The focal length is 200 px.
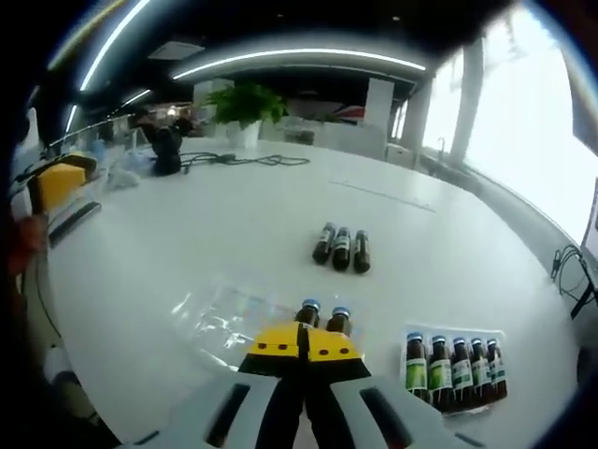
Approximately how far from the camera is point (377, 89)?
3944 mm

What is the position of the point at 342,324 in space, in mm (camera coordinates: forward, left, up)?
(130, -25, -69)

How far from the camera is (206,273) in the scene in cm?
18.0

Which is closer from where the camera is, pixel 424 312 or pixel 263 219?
pixel 424 312

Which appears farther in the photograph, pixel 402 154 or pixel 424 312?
pixel 402 154

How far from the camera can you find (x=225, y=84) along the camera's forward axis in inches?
159.05

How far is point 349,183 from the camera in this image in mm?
489

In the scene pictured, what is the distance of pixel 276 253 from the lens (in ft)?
0.73

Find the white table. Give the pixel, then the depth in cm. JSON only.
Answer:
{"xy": [187, 253], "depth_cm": 19.9}

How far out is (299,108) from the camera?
14.928ft

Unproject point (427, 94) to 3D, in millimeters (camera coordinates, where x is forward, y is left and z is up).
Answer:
(2888, -2549, 2891)

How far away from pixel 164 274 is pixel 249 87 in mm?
785

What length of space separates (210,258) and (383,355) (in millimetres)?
197

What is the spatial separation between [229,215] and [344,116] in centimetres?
530.7

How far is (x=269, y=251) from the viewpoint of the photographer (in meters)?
0.23

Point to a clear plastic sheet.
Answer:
[220,317]

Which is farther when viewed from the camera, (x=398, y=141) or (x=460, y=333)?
(x=398, y=141)

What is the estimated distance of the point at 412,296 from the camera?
0.18m

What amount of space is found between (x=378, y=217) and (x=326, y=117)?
205.15 inches

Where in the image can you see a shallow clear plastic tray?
(455, 334)
